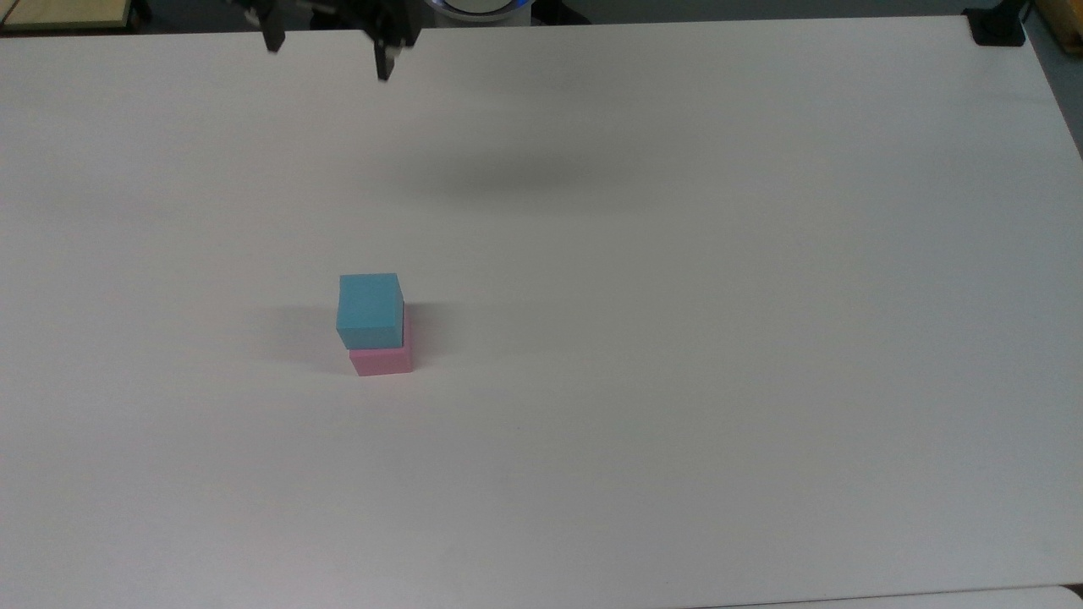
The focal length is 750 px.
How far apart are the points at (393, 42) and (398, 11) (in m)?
0.036
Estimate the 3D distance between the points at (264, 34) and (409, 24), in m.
0.129
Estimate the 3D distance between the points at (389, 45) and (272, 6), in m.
0.098
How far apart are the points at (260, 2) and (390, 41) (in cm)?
9.9
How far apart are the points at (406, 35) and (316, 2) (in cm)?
7.0
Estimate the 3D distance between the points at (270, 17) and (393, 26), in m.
0.108
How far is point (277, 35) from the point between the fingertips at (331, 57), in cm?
4.4
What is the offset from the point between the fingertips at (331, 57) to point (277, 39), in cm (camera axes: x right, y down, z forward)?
-4.2, -1.3, -0.5
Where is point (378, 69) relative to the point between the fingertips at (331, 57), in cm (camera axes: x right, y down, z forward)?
4.2, 1.5, -1.7
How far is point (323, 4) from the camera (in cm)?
55.1
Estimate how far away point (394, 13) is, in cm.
53.9
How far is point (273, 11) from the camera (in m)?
0.587
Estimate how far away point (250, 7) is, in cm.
56.9
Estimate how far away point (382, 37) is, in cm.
56.2
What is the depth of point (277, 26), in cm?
60.0
